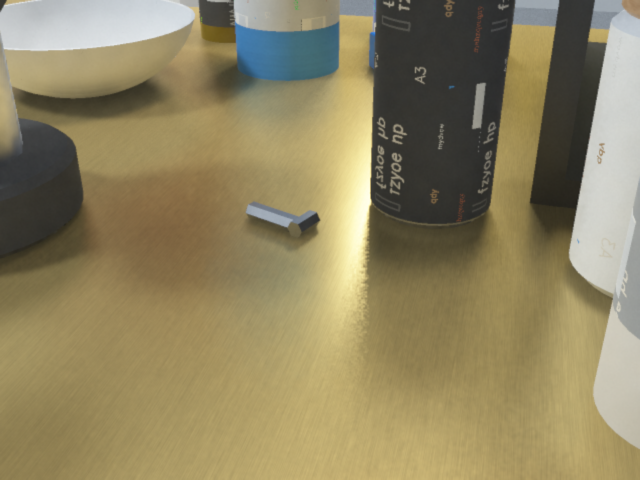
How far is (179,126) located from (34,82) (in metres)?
0.112

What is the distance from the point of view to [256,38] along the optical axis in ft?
2.006

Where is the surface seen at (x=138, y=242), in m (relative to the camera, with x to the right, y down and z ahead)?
(-0.092, 0.001, 0.384)

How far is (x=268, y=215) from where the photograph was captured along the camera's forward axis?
15.60 inches

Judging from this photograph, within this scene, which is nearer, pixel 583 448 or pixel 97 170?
pixel 583 448

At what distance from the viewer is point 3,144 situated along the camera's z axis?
37.8 cm

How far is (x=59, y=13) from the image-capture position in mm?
665

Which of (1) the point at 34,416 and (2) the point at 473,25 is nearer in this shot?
(1) the point at 34,416

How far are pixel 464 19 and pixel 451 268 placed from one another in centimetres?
11.4

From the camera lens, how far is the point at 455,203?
0.386 m

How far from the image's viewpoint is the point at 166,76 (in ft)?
2.074

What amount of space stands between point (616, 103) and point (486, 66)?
71 mm

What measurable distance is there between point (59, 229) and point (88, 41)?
0.327 meters

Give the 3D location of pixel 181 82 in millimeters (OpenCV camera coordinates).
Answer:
(-112, -128, 618)

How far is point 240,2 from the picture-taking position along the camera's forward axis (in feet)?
1.999

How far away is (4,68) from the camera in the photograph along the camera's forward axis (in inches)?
14.74

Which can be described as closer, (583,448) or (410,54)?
(583,448)
